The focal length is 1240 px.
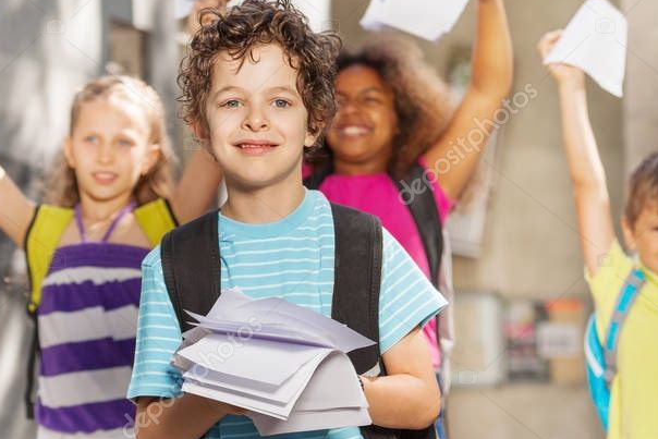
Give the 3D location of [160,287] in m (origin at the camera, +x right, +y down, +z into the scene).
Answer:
(-0.27, 0.11, 2.04)

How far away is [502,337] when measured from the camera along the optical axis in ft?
14.1

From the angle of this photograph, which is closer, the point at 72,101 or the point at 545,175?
the point at 72,101

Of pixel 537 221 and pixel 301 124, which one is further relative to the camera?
pixel 537 221

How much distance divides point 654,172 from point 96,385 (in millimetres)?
1500

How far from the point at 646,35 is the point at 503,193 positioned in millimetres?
726

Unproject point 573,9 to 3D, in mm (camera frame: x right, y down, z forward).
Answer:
(834, -718, 4192)

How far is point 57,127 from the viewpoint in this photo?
3.90m

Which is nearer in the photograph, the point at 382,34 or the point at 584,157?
the point at 584,157

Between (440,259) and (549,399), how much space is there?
4.17 ft

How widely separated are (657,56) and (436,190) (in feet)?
4.23

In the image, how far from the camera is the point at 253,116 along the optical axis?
207cm

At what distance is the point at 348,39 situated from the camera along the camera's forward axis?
4434 mm

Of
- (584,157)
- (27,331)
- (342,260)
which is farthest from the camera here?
(27,331)

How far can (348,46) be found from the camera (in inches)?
169

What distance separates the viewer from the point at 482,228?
4311mm

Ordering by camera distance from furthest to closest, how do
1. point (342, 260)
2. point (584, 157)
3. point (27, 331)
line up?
1. point (27, 331)
2. point (584, 157)
3. point (342, 260)

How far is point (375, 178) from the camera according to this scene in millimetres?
3293

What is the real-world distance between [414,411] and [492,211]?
235cm

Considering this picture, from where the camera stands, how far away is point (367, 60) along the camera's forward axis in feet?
11.7

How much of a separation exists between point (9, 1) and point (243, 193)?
199 cm

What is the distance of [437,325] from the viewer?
10.6 feet

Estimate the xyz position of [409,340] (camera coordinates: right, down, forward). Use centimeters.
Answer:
(13, 20, 206)
